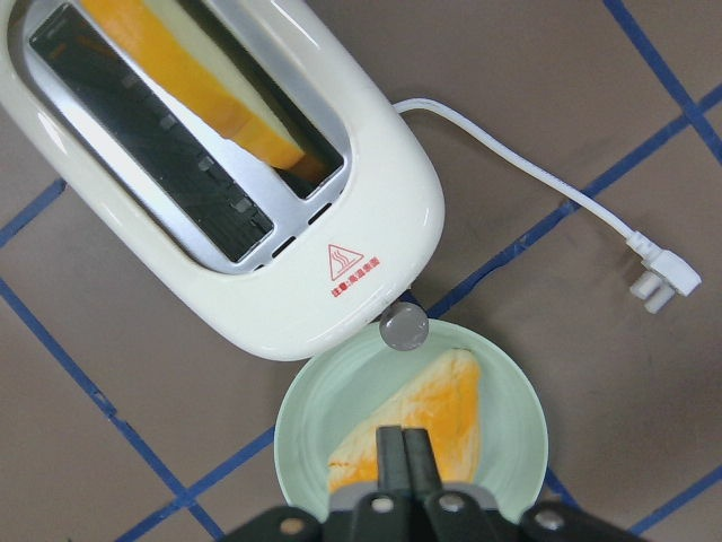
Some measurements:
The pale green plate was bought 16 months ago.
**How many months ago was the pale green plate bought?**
16 months ago

**Find the distance between the grey knob at (404,326) and the camera. I need it in cm.**
The grey knob at (404,326) sits 25.5 cm from the camera.

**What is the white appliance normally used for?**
It is normally used for toasting slices of bread.

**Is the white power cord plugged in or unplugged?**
Unplugged

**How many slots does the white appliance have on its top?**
Two slots

